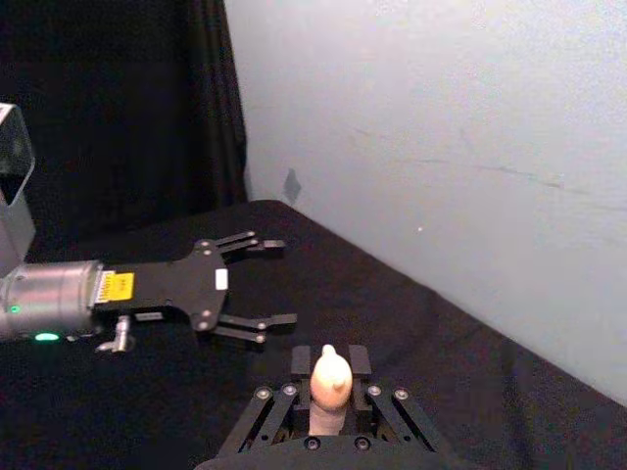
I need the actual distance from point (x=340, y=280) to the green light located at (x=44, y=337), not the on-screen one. about 35.0 cm
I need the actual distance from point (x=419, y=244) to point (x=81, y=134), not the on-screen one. about 67.6 cm
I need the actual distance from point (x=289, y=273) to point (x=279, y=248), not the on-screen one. about 22.8 cm
